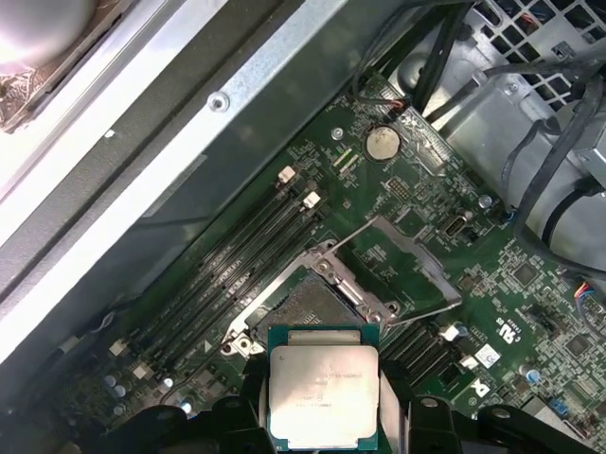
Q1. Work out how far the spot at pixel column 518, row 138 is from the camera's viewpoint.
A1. Approx. 244mm.

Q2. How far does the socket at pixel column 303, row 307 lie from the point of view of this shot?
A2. Approx. 238mm.

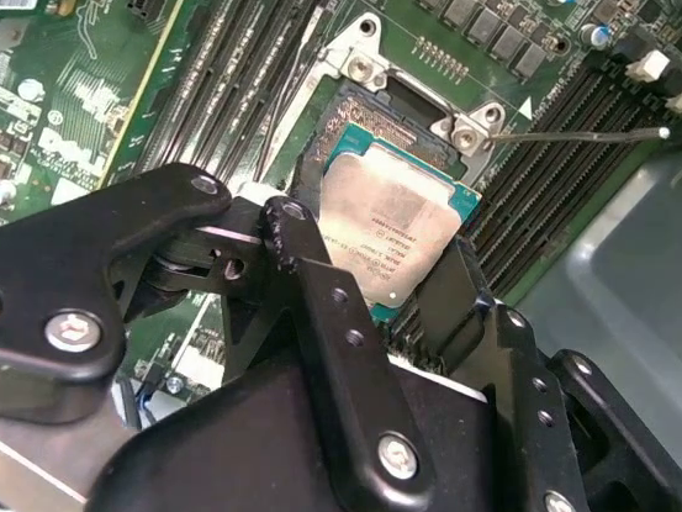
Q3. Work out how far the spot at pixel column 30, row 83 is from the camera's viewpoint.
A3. Approx. 177mm.

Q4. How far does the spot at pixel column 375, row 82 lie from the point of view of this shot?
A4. Approx. 176mm.

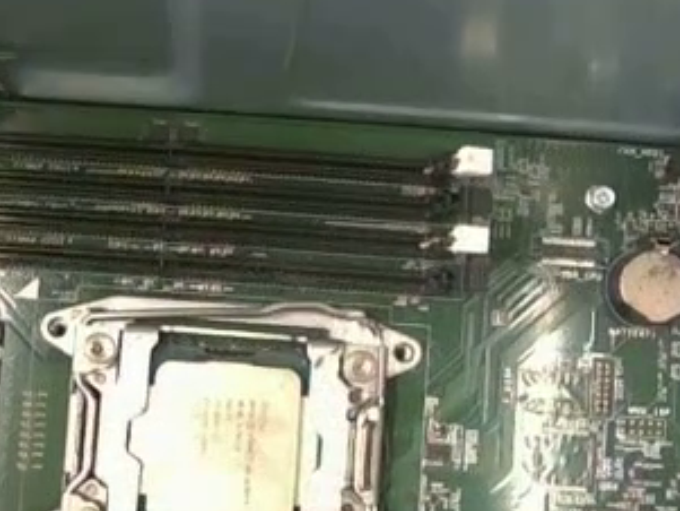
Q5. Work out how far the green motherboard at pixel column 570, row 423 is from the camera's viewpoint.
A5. Approx. 254mm.

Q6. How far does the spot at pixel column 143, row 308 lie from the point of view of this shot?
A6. Approx. 241mm.

